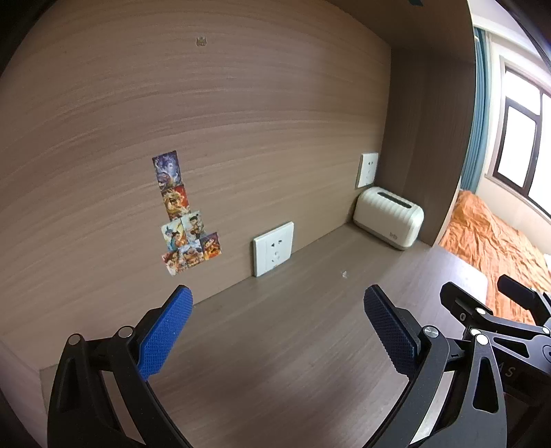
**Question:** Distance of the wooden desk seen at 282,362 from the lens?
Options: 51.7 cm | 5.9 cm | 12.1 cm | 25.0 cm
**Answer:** 25.0 cm

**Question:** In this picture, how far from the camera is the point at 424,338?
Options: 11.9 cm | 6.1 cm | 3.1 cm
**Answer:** 6.1 cm

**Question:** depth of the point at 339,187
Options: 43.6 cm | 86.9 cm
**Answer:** 43.6 cm

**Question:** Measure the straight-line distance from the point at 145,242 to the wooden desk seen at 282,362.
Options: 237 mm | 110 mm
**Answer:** 237 mm

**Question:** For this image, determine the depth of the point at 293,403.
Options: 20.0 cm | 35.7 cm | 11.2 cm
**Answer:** 20.0 cm

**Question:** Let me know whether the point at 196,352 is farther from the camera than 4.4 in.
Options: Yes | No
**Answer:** Yes

